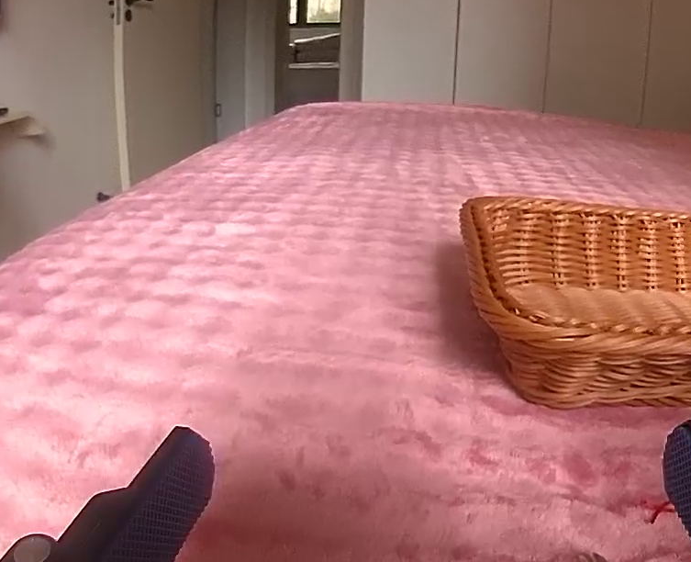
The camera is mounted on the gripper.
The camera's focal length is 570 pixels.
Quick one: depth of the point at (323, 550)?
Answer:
7.3 inches.
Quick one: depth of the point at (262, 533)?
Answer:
7.6 inches.
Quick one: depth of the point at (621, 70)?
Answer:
74.8 inches.
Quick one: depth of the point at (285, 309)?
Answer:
14.1 inches.
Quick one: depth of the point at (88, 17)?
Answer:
72.2 inches.
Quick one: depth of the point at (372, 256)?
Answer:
17.4 inches.
